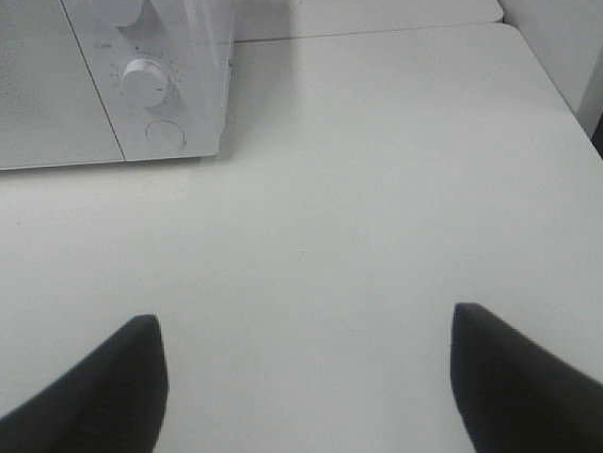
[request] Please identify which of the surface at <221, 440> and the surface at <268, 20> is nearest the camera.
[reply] the surface at <221, 440>
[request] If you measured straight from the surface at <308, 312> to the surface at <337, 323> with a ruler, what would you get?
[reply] approximately 23 mm
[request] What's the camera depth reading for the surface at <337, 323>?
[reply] approximately 399 mm
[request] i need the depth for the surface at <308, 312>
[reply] approximately 405 mm
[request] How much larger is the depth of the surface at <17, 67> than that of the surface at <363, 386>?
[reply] approximately 55 mm
